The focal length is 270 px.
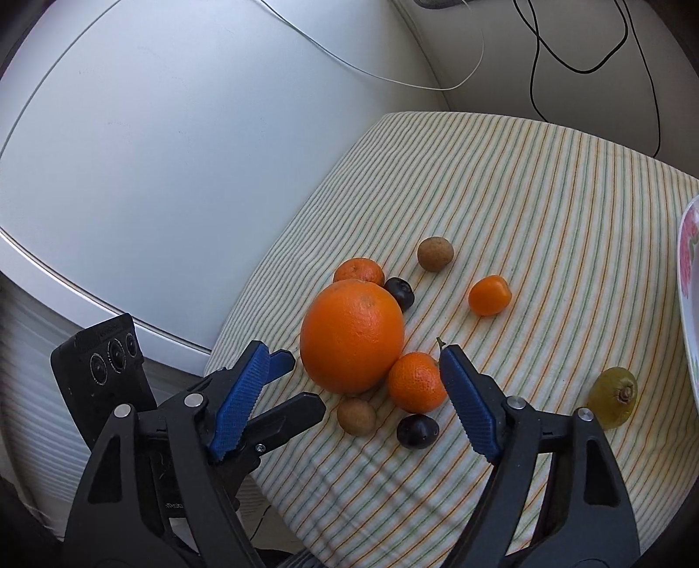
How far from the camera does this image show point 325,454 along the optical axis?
163 millimetres

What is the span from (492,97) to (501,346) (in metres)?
0.445

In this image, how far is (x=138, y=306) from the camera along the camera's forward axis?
0.804 ft

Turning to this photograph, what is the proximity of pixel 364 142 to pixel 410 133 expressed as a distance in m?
0.069

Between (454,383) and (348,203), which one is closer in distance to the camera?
(454,383)

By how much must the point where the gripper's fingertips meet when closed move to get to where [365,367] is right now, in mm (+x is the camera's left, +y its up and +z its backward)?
(-7, -13, -12)

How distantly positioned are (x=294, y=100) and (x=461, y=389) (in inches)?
13.29

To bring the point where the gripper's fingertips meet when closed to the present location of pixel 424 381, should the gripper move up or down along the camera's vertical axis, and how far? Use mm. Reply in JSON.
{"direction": "down", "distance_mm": 19}

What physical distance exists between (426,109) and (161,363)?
1.918 feet

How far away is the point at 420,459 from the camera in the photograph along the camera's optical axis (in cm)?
13.0

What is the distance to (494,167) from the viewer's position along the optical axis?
0.200 m

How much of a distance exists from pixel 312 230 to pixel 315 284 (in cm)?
7.4

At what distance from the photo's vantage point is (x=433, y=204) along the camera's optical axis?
220 mm

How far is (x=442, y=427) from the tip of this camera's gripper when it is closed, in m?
0.075

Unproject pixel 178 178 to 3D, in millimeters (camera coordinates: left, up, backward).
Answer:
(184, 105, -231)

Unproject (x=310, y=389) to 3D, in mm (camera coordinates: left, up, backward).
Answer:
(32, -89, -198)

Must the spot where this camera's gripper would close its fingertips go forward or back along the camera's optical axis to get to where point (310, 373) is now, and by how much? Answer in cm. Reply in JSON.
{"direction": "forward", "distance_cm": 2.6}

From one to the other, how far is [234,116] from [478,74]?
0.393 meters

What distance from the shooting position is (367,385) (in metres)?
0.150

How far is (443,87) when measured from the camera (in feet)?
1.327

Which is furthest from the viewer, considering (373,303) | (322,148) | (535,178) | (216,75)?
(322,148)

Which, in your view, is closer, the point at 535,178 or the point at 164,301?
the point at 535,178

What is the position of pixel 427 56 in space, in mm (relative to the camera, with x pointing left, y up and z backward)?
(-139, 401, -355)

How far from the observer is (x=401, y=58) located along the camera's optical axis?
1.096 ft

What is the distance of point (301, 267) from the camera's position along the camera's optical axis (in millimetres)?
275

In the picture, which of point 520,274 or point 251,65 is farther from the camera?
point 251,65

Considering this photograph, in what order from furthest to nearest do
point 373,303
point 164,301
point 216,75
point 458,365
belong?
point 164,301, point 216,75, point 373,303, point 458,365
